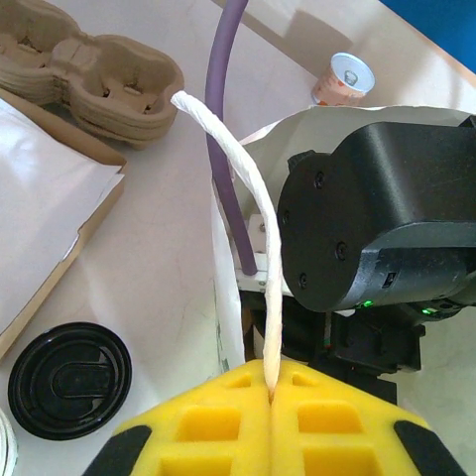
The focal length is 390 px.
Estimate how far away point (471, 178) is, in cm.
12.2
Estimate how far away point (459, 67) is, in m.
0.595
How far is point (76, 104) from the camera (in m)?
0.376
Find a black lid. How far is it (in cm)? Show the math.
Pixel: (69, 380)
Opposite edges: (69, 323), (69, 439)
Span in the image = 439 - 323 = 116 px
Physical span ~ 8.9 cm
Distance from the camera = focal length * physical span / span in the image = 390 * 8.9 / 116 = 29.9 cm
